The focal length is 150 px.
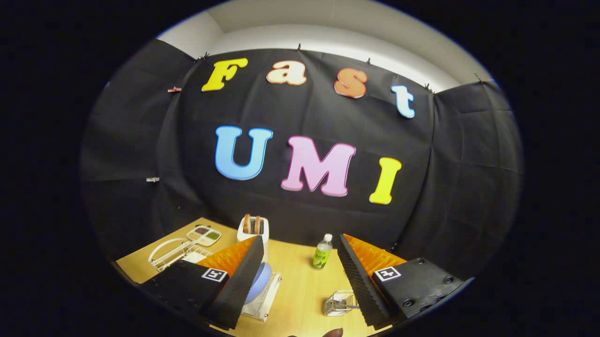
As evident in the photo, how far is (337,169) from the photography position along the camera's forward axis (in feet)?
2.484

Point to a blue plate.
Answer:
[258,282]

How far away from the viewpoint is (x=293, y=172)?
751 mm

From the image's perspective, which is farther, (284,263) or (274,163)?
(274,163)

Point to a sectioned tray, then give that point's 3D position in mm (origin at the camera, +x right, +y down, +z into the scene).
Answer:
[204, 234], at (-489, 336, 576)

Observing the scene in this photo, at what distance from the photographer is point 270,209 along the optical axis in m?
0.783

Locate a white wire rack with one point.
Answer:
(173,253)

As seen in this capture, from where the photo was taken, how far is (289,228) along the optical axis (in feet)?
2.632

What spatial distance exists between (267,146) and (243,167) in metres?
0.173

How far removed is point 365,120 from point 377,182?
1.302 feet

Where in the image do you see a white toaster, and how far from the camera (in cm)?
(254,230), 55.5 cm

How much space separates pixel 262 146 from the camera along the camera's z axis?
2.386 feet

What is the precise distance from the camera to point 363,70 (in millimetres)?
688

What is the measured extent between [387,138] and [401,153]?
14.3cm

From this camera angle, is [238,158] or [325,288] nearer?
[325,288]

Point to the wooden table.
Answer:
(300, 290)

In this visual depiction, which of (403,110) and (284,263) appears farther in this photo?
(403,110)

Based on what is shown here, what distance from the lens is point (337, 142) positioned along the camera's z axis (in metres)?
0.744

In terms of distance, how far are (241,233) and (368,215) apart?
68.3 cm

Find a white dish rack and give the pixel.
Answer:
[267, 299]

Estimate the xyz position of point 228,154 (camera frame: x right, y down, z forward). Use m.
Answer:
(-0.400, -0.120, 0.727)

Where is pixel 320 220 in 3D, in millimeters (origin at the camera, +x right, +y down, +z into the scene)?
(88, 287, 799)

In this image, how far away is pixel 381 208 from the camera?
2.666 ft
